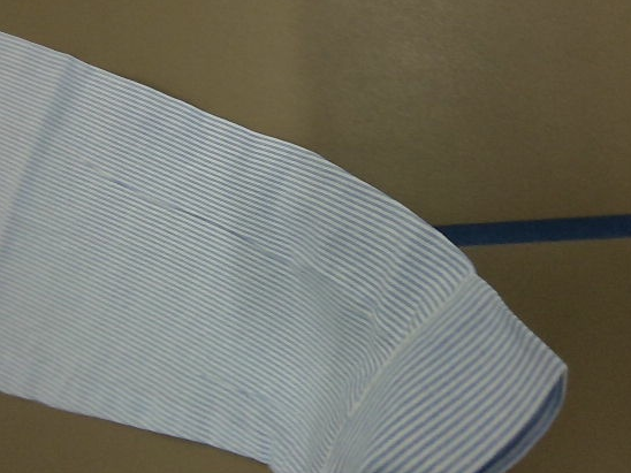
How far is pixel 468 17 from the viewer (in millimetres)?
253

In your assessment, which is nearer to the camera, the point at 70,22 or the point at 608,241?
the point at 608,241

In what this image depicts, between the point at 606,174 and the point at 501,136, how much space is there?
0.047 m

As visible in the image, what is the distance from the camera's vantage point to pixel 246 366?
0.248 meters

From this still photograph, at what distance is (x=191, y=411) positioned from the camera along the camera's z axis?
0.248 meters

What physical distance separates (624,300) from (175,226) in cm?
20.6

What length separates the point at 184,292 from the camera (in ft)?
0.850

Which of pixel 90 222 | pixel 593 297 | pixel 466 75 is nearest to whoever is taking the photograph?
pixel 593 297

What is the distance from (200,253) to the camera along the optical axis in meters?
0.260

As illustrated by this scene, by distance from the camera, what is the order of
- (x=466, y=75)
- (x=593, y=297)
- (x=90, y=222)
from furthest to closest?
(x=90, y=222) > (x=466, y=75) > (x=593, y=297)

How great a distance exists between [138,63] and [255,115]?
7.2 centimetres

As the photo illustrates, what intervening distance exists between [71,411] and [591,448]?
0.237 metres

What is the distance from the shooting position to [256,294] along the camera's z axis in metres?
0.253

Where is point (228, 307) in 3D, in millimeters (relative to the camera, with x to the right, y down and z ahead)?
(-42, 34, 254)

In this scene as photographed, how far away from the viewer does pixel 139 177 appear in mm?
272

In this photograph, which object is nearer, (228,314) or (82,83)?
(228,314)

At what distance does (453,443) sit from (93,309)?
18.6cm

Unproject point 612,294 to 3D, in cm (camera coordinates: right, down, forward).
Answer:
(12.6, 2.4, 22.6)

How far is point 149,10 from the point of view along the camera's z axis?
28.4cm

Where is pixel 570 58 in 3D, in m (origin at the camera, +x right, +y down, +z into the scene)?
(0.116, -0.081, 0.242)

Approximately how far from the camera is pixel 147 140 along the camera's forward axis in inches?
10.73

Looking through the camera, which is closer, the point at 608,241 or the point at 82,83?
the point at 608,241

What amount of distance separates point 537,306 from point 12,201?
267 millimetres
